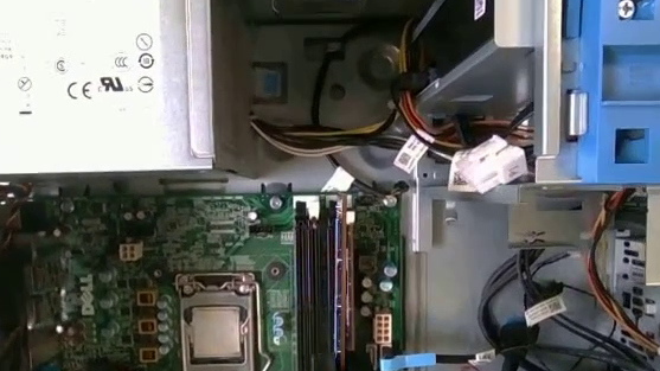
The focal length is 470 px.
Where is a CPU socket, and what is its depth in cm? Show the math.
Location: (220, 304)
Edges: (182, 330), (258, 323)
Span in the image = √((258 − 182)² + (330 − 323)²) = 76 px
Actual span ≈ 4.9 cm
Depth = focal length × actual span / span in the image = 470 × 4.9 / 76 = 30.3 cm
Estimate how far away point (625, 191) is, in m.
0.221
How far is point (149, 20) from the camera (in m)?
0.150
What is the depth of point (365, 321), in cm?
29.7
